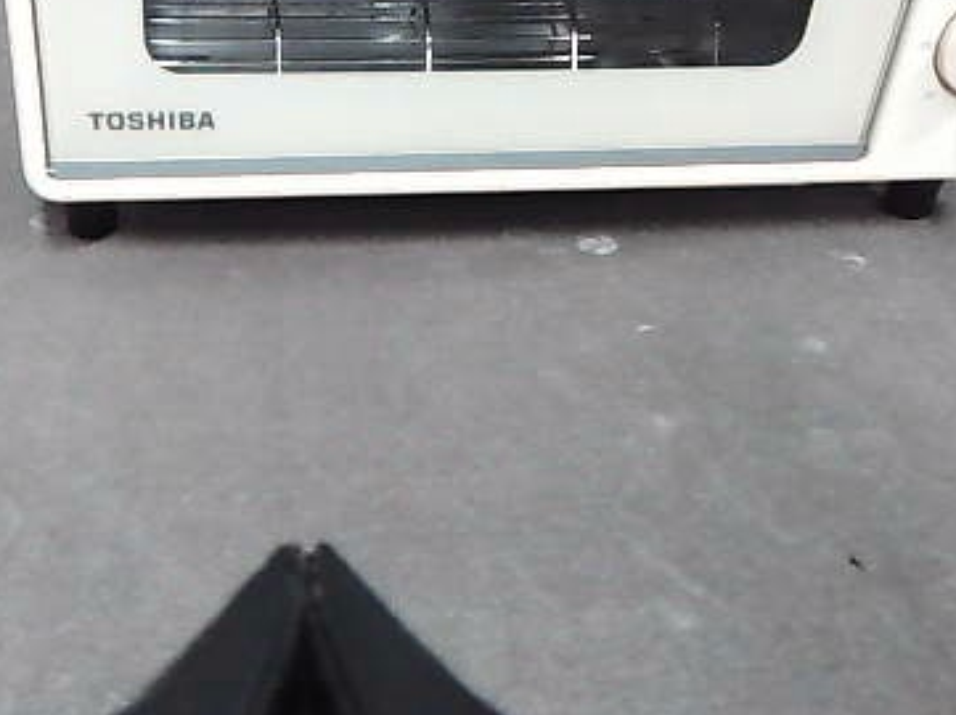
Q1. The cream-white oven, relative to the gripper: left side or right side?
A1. right

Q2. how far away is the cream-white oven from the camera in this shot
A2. 401 millimetres

